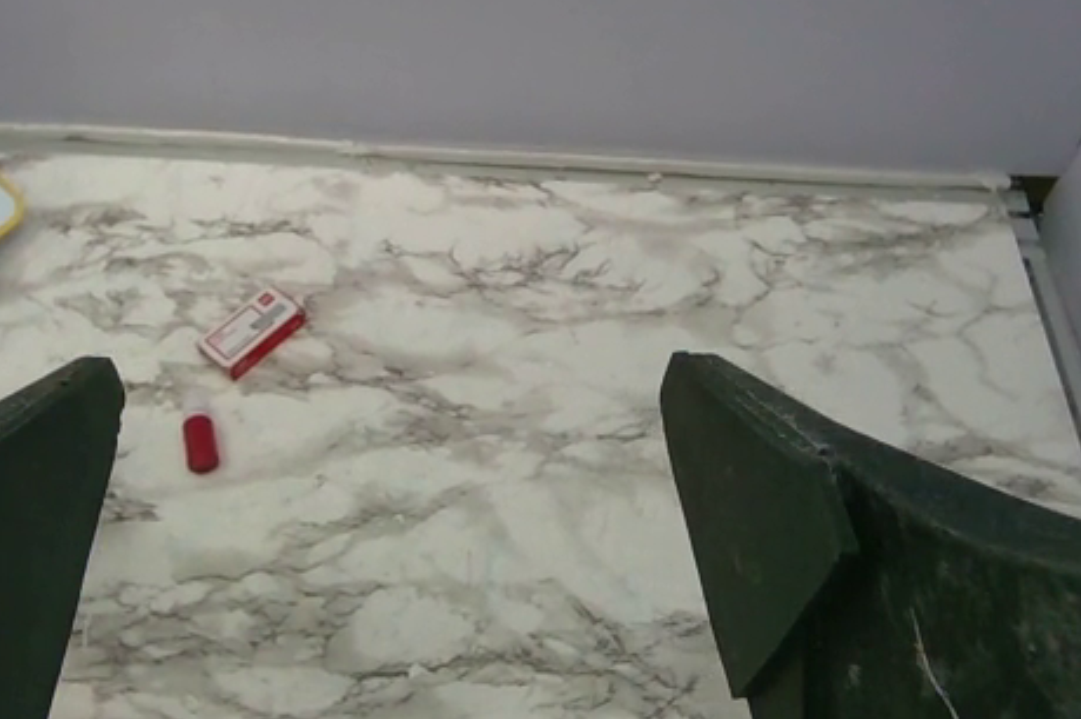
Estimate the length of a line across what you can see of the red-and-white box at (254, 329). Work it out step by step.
Physical size: about 6.9 cm
Edges: (215, 361), (292, 300)
Size in the image = sqrt((292 - 215)^2 + (361 - 300)^2) = 98 px
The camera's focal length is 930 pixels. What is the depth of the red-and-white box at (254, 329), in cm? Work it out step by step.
Distance = focal length * physical size / size in the image = 930 * 6.9 / 98 = 65.5 cm
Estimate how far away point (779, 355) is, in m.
0.61
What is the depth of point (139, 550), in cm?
56.1
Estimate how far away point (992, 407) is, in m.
0.57
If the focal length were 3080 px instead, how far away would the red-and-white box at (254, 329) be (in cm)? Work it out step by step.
Distance = focal length * physical size / size in the image = 3080 * 6.9 / 98 = 216.9 cm
